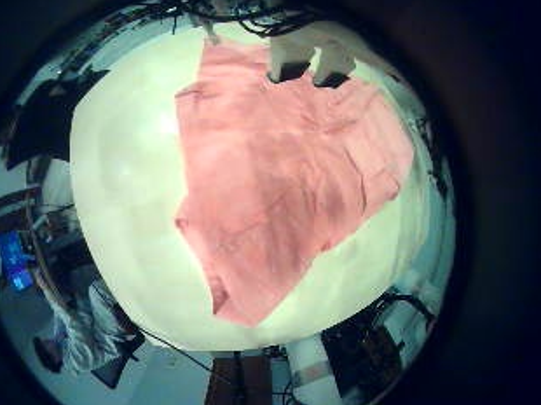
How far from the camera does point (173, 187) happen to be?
132mm

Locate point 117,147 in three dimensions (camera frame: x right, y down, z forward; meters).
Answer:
(-0.214, -0.103, 0.101)

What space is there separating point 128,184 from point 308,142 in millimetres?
239

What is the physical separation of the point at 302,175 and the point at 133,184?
217 mm

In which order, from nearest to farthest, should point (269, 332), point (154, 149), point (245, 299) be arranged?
point (245, 299) < point (154, 149) < point (269, 332)

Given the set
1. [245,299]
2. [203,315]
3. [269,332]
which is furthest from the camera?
[269,332]

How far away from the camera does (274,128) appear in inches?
5.29

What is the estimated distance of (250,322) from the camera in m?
0.104

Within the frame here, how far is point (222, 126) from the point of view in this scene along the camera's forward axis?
0.414ft

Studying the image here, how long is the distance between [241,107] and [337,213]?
0.154 meters

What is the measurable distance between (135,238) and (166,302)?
0.134 m

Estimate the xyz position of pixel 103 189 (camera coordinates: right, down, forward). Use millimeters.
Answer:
(-255, -39, 96)

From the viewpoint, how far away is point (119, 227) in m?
0.108

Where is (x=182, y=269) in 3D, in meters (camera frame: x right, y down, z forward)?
(-0.120, 0.096, 0.139)

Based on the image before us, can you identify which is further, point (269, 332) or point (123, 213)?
point (269, 332)

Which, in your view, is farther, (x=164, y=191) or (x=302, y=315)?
(x=302, y=315)

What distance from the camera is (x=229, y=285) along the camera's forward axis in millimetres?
99

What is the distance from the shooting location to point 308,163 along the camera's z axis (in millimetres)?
143

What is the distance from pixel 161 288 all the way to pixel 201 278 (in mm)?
85

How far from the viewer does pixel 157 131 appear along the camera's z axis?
12.1cm

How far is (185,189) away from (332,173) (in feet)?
0.559

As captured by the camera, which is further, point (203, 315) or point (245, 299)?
point (203, 315)

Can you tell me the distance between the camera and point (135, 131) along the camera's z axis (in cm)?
11.0
